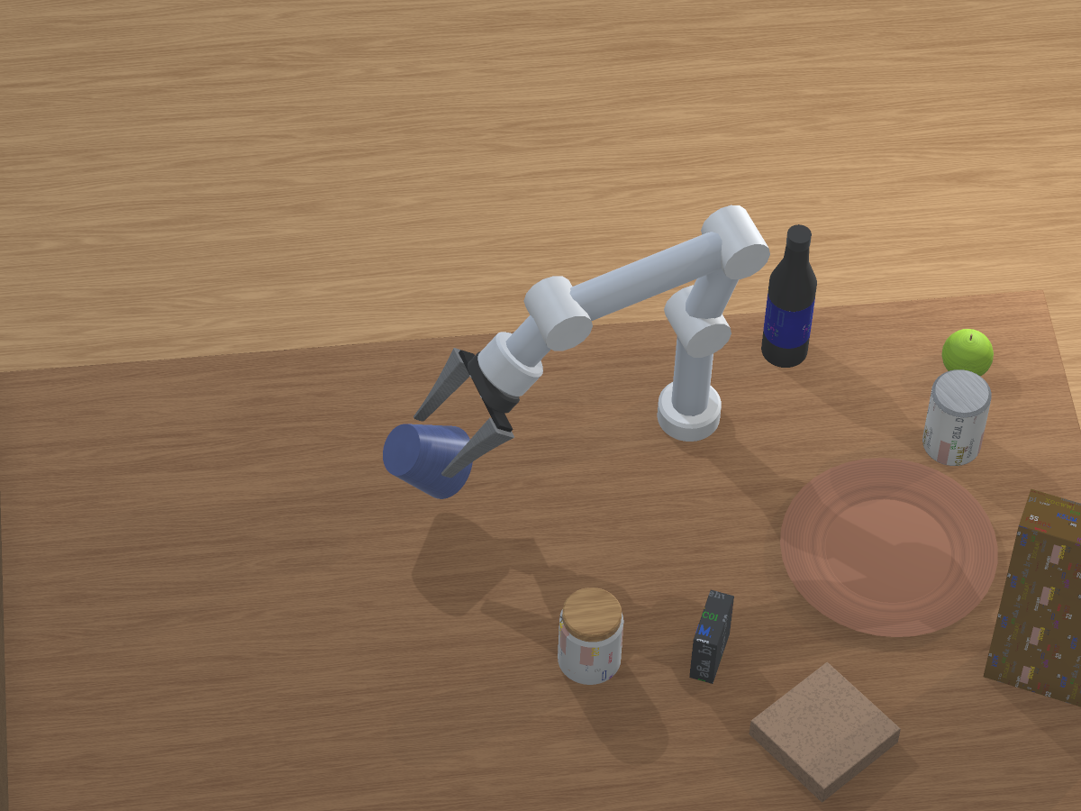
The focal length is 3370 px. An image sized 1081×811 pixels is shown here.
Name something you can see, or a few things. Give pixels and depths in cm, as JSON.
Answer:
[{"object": "can", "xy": [957, 417], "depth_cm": 415.4}, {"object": "box", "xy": [711, 636], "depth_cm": 397.5}]

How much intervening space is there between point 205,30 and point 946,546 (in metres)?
1.933

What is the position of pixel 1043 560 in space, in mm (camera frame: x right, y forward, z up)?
(571, 3830, -175)

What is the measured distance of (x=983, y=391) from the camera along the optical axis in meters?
4.171

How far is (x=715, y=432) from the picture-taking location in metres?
4.261

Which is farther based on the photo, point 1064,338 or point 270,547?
point 1064,338

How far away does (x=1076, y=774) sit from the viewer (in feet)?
13.025

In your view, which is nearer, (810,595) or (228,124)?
(810,595)

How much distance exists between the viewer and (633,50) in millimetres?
5566

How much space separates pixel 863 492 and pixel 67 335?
1.509 m

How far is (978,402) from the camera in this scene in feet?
13.652

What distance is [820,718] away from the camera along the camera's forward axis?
3.971 meters

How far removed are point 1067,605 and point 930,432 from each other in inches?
15.88

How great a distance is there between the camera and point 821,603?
4092mm

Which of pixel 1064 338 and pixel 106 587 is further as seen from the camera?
pixel 1064 338

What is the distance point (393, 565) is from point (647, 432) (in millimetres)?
377

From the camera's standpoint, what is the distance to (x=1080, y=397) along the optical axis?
5149 millimetres

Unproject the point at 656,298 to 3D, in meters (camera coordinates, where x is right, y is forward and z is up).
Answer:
(0.180, 5.249, 0.166)
